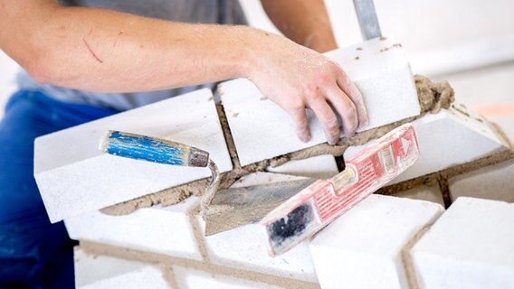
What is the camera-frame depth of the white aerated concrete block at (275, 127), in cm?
147.3
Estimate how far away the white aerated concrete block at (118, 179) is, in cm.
149.7
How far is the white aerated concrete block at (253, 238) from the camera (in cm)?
143.4
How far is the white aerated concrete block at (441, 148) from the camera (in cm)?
148.4
